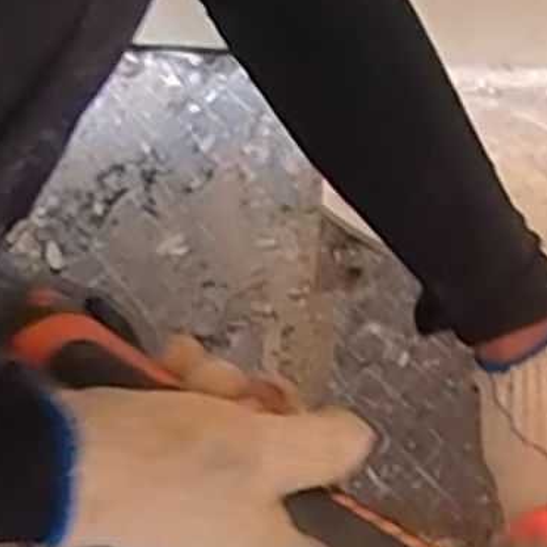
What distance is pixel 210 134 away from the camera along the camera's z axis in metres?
0.700

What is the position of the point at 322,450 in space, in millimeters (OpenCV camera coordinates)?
(20, 74, 380)

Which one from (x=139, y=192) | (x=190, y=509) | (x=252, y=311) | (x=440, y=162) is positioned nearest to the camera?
(x=190, y=509)

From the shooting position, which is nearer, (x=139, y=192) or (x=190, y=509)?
(x=190, y=509)

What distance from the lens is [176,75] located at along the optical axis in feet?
2.402

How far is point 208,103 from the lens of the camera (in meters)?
0.716

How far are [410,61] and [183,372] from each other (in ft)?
0.597

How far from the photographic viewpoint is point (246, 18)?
18.08 inches

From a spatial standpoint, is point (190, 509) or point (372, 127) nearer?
point (190, 509)

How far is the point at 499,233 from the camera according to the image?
0.429 meters

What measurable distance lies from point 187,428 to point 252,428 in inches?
1.03

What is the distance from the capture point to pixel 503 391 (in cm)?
41.5

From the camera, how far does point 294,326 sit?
603 mm

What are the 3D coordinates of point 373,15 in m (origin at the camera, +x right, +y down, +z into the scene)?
(0.048, -0.123, 0.438)

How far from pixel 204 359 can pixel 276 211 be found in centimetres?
25.3

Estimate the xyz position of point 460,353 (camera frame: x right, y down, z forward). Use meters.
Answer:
(0.121, 0.051, 0.581)

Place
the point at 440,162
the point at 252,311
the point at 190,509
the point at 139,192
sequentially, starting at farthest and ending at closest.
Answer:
the point at 139,192 > the point at 252,311 > the point at 440,162 > the point at 190,509

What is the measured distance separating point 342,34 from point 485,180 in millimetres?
98

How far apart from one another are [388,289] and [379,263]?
2.1cm

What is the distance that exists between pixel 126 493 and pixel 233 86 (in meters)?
0.447

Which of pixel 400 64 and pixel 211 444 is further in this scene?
pixel 400 64

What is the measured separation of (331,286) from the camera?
0.618 meters

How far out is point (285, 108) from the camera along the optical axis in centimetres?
47.1
